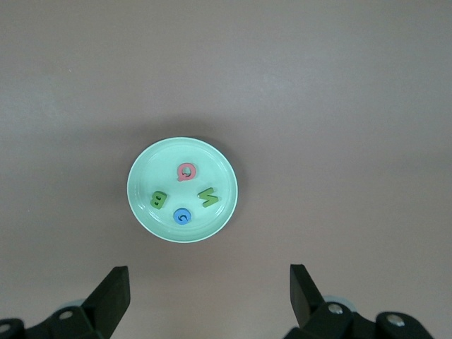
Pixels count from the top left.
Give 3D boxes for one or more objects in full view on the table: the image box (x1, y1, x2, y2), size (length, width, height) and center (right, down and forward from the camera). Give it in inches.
mint green plate: [127, 137, 238, 243]; [7.6, 7.6, 0.9]; [-3.1, 1.5, 19.9] in

